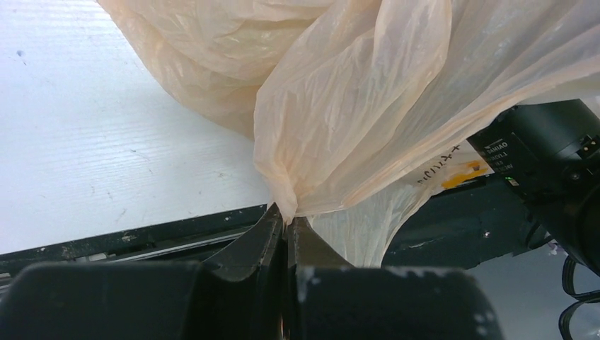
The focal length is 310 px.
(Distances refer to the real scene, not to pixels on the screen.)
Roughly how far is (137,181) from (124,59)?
98mm

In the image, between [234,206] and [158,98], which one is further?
[234,206]

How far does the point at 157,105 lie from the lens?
0.244 metres

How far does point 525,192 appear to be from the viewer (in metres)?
0.184

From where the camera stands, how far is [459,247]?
0.420 metres

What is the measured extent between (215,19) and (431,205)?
12.27 inches

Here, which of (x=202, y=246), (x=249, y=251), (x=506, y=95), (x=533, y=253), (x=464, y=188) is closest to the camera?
(x=249, y=251)

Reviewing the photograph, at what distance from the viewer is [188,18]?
0.226 meters

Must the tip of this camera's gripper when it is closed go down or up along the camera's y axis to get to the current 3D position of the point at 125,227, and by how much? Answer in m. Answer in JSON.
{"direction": "down", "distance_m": 0.031}

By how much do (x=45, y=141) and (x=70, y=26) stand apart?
8.6 cm

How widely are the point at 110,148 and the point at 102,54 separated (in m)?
0.071

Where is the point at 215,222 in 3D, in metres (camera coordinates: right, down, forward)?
(-0.080, 0.047, 0.297)

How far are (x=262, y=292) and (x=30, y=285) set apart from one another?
43 millimetres

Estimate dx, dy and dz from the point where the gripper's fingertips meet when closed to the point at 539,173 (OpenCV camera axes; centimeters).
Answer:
(14.1, -1.7, 2.1)

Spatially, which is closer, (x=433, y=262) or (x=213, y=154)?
(x=213, y=154)

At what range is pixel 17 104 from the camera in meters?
0.215

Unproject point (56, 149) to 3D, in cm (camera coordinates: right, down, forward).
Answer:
(-18.6, -1.9, 23.2)

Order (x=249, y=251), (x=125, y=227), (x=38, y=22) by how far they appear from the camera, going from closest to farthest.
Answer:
(x=249, y=251) → (x=38, y=22) → (x=125, y=227)

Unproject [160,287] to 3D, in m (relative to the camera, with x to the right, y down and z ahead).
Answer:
(-0.014, 0.012, 0.031)

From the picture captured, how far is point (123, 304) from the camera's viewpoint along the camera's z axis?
0.099 ft

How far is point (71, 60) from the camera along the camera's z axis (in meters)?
0.216

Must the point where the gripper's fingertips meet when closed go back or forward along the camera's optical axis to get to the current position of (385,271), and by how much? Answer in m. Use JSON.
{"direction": "back", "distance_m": 0.117}

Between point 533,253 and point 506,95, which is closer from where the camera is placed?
point 506,95

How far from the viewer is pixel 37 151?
0.228 m

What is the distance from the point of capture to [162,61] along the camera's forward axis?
9.20 inches

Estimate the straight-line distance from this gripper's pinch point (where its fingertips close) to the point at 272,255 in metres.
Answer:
0.063

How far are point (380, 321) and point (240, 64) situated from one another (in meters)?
0.249
